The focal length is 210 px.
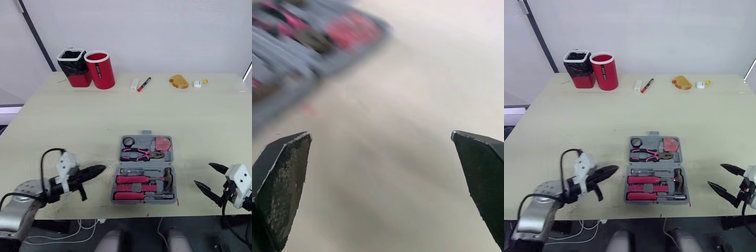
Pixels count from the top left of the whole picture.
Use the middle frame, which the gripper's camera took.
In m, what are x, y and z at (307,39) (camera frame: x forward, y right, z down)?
(0.223, -0.079, -0.096)

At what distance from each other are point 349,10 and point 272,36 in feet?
0.34

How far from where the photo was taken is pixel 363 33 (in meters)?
0.24

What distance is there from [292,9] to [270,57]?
0.344ft

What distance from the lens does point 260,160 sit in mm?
62

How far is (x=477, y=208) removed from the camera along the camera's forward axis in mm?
84

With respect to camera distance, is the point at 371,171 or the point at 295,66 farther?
the point at 295,66

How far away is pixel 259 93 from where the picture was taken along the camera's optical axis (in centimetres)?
17.5

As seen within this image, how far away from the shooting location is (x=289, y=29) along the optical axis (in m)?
0.23

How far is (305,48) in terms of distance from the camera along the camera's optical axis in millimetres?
214

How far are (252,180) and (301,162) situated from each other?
0.03 meters

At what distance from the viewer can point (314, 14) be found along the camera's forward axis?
258 mm

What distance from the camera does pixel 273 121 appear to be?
173mm

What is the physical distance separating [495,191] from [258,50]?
0.24m

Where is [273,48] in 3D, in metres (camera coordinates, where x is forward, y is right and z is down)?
(0.211, -0.112, -0.083)

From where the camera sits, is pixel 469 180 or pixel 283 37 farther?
pixel 283 37

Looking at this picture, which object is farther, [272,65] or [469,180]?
[272,65]
